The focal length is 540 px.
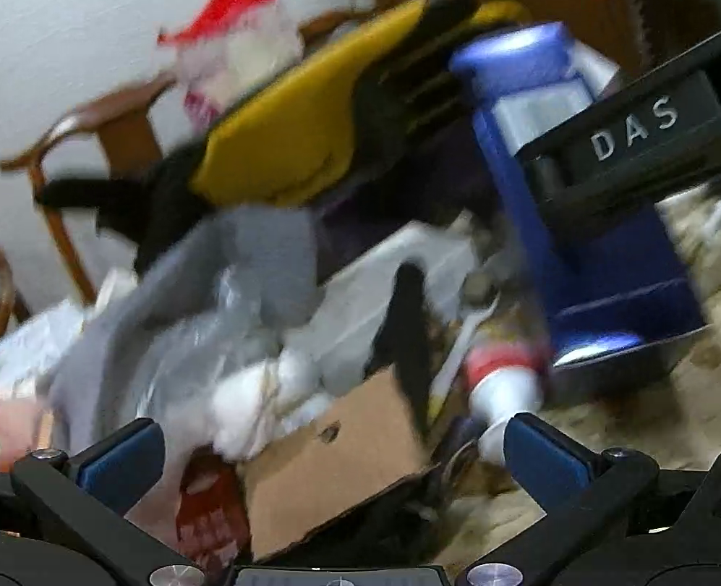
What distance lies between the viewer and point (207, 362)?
19.8 centimetres

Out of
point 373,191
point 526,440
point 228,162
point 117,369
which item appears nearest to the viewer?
point 526,440

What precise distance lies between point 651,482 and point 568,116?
0.549 feet

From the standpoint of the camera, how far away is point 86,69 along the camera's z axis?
1.093m

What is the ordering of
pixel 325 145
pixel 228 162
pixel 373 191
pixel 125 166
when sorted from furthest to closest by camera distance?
pixel 125 166 → pixel 373 191 → pixel 325 145 → pixel 228 162

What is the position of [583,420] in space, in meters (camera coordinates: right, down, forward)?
(0.090, 0.051, 0.201)

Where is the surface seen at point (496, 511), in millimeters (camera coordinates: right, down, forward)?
(49, 78, 179)

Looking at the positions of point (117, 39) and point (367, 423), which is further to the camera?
point (117, 39)

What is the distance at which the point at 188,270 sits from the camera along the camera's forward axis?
206 mm

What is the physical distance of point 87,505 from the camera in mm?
75

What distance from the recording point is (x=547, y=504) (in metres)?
0.111

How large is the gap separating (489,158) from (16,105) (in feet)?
4.205

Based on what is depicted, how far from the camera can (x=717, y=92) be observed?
9.5 cm

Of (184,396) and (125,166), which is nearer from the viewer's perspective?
(184,396)

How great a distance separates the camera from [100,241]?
1240mm

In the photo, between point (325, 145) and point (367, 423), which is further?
point (325, 145)

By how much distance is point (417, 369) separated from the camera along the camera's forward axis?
193 mm

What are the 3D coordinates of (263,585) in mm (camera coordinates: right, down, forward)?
(-12, 37, 60)

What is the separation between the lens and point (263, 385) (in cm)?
20.2

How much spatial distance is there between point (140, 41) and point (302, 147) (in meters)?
1.151

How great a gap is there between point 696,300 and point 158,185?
213 mm

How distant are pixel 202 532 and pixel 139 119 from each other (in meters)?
0.859

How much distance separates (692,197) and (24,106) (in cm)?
133.0
